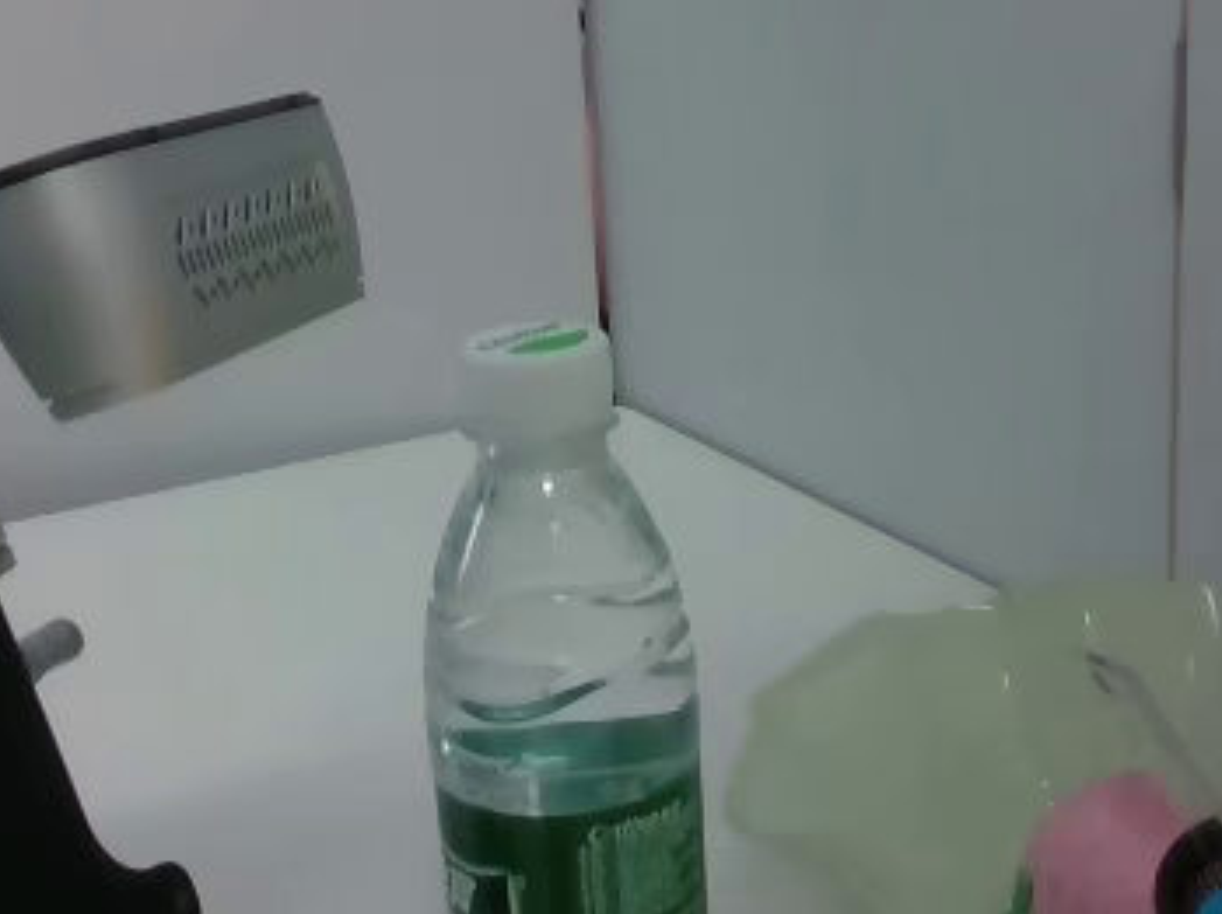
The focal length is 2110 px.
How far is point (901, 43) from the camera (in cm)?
74.6
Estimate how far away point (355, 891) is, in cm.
58.3
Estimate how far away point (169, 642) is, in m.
0.759
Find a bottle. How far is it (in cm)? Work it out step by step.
Pixel: (561, 670)
Endpoints: (433, 735), (695, 722)
Apparent size = √((695 - 433)² + (735 - 722)²) = 262 px
Physical size ≈ 5.6 cm
Distance from the camera = focal length · physical size / apparent size = 2110 · 5.6 / 262 = 45.1 cm
